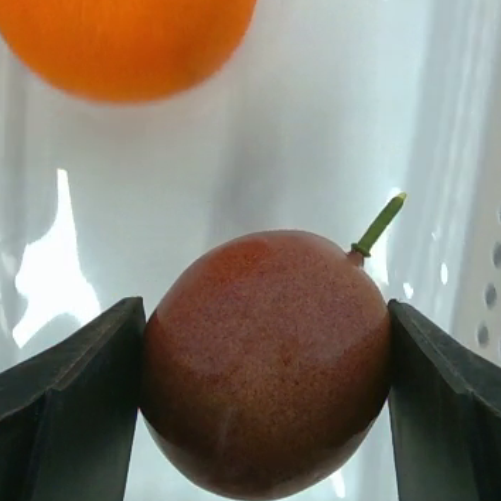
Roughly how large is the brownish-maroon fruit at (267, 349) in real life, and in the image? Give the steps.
Actual size ≈ 6.3 cm
Opposite edges: (255, 500), (277, 231)
Size in pixels = √((277 - 255)² + (500 - 231)²) = 270 px
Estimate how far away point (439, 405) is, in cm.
9.4
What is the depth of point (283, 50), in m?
0.20
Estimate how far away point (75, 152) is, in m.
0.20
